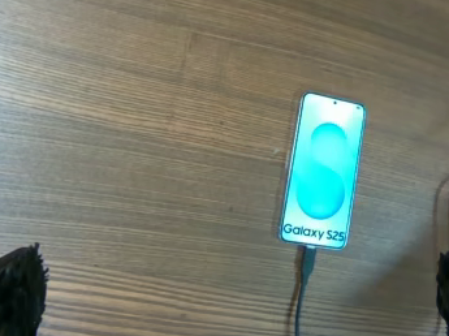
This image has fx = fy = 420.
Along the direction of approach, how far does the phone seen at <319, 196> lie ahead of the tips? about 26.9 centimetres
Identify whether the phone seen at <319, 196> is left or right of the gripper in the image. right
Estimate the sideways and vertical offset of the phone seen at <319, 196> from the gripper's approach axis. 6.8 centimetres to the right, then 17.1 centimetres down
